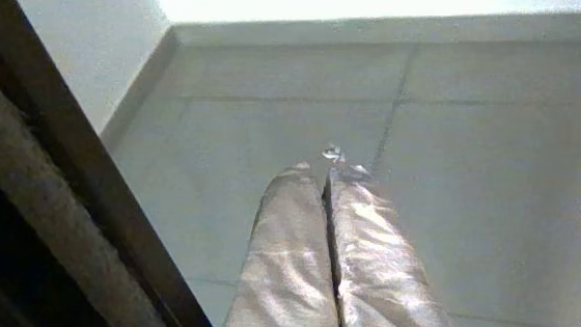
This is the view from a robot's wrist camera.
Input: How far apart, point to point, are the spot at (300, 54) and the spot at (157, 59)?
[A] 0.1 m [B] 1.0 m [C] 0.2 m [D] 0.5 m
Output: [D]
Input: How far apart, point to point, are the spot at (564, 150) and the spot at (497, 112)?
[A] 0.1 m [B] 0.4 m [C] 0.2 m [D] 0.3 m
Output: [C]
Input: How far apart, point to point, are the spot at (555, 151) and the spot at (492, 277)?
[A] 0.3 m [B] 0.2 m
Output: [A]
Input: Find the distance between the spot at (300, 54) and the camera.
[A] 2.0 m [B] 3.8 m [C] 7.3 m
Output: [A]
